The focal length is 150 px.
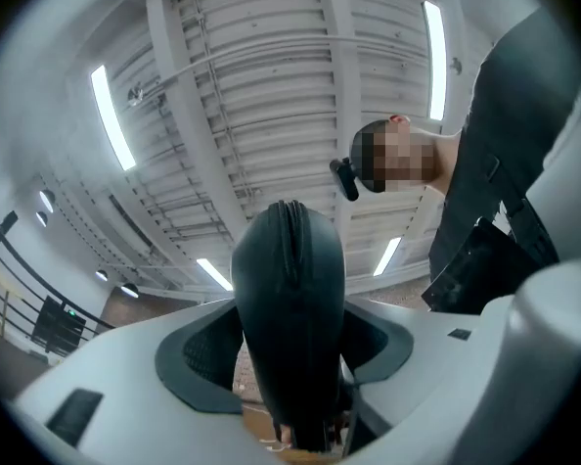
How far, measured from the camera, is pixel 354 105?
1042 millimetres

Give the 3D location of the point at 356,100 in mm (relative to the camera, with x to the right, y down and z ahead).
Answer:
(630, -1220, 1008)

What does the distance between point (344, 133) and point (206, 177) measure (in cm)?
156.1

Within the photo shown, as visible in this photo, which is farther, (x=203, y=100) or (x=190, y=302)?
(x=190, y=302)

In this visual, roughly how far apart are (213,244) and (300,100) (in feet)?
9.412

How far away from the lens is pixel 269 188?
201.1cm

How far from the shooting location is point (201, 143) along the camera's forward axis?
1231 millimetres

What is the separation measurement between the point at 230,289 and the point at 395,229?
148.17 inches

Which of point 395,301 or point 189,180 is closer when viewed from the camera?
point 189,180

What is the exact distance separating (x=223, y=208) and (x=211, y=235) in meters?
1.160

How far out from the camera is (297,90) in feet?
3.778

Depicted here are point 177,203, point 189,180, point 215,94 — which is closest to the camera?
point 215,94

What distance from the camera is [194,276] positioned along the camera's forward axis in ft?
11.151

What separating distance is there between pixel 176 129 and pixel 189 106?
1.805 ft

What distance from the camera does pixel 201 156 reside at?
4.169 ft

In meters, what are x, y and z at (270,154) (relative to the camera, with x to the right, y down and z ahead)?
(-0.245, -0.964, 1.660)

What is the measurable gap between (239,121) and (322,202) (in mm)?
1577

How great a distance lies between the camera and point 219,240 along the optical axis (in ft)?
9.004

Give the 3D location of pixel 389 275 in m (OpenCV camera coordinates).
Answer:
(2.663, 1.192, 3.513)

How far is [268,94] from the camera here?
3.826 ft

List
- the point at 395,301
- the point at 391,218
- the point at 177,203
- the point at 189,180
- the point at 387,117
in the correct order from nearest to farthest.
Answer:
the point at 387,117 → the point at 189,180 → the point at 177,203 → the point at 391,218 → the point at 395,301

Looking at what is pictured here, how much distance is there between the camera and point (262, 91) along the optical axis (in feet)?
3.742

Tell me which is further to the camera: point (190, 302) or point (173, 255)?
point (190, 302)
